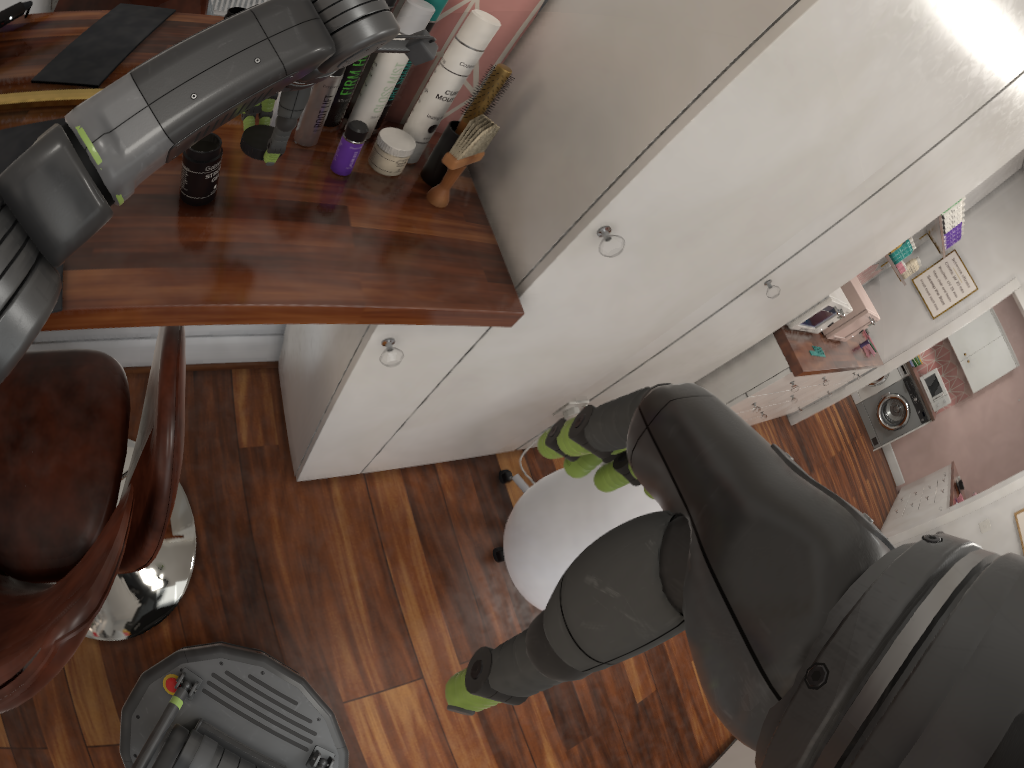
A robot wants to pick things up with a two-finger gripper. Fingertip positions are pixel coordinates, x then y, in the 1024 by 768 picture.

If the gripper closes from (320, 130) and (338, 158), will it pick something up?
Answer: No

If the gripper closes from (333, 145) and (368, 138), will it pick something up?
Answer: Yes

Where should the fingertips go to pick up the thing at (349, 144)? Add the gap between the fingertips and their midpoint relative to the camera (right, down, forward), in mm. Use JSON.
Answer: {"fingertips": [[335, 136], [368, 148]], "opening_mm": 53, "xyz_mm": [-233, -351, 602]}

